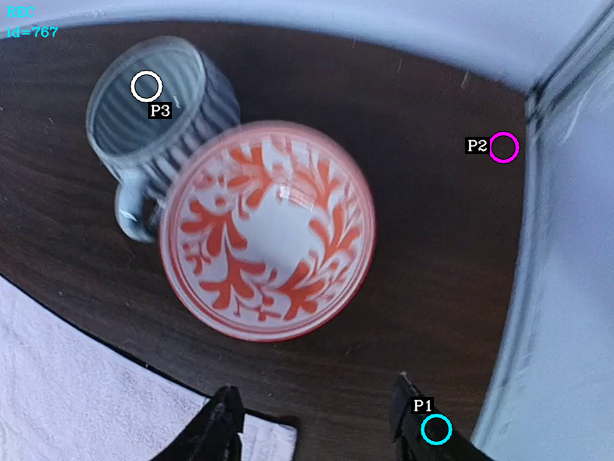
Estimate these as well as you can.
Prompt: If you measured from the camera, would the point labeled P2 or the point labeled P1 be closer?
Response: point labeled P1

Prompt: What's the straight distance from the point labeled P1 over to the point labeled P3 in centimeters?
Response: 24

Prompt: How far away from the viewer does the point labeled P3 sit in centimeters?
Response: 19

